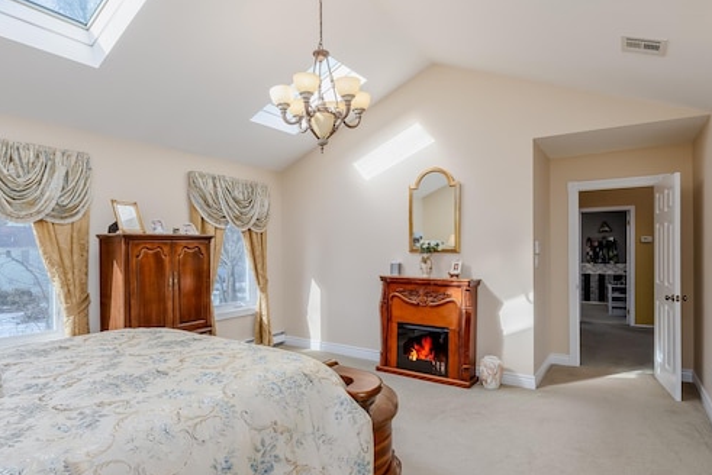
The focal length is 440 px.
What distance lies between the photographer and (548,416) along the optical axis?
3.42 m

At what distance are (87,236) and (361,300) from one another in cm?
288

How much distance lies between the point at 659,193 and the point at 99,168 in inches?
209

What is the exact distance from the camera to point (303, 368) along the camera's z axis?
173 centimetres

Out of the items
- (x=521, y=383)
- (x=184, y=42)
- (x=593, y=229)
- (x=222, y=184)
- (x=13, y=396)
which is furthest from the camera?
(x=593, y=229)

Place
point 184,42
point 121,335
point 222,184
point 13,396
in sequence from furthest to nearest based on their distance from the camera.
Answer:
point 222,184 > point 184,42 > point 121,335 > point 13,396

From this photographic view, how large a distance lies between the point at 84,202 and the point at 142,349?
7.35 feet

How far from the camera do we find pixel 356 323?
17.1ft

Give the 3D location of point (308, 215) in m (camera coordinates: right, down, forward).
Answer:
(-0.61, -0.28, 5.60)

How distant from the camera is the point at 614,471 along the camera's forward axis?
8.40 feet

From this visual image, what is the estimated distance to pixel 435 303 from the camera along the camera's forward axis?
4370 millimetres

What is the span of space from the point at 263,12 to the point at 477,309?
3.28 meters

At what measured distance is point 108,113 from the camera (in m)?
3.72

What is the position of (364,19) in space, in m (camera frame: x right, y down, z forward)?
(0.07, -1.82, 3.75)

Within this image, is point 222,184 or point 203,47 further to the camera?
point 222,184

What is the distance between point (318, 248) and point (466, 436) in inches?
120

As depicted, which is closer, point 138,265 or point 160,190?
point 138,265

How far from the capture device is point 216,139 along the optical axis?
465cm

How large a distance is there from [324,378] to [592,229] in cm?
988

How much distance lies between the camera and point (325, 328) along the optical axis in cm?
547

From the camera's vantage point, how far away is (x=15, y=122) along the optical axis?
3.36 metres

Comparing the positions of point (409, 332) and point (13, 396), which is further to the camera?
point (409, 332)

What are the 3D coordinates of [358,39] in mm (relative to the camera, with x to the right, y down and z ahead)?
(23, -1746, 3968)
